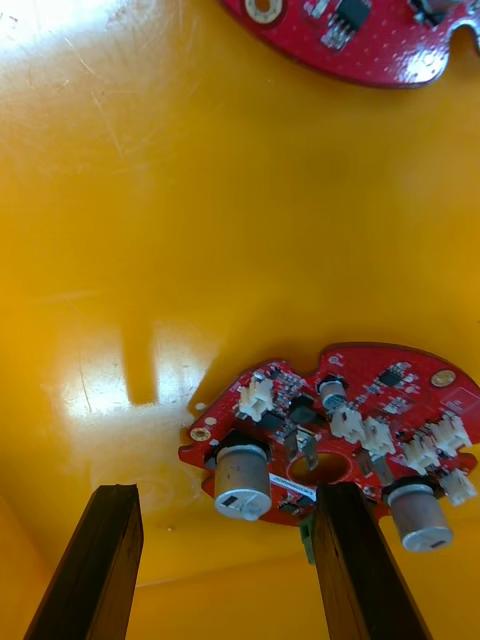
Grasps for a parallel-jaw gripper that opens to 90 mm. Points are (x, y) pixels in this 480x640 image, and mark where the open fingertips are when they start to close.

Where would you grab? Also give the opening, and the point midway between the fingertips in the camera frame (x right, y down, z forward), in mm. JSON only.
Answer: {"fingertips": [[180, 466], [306, 466]], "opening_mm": 38, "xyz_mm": [4, 48, 119]}

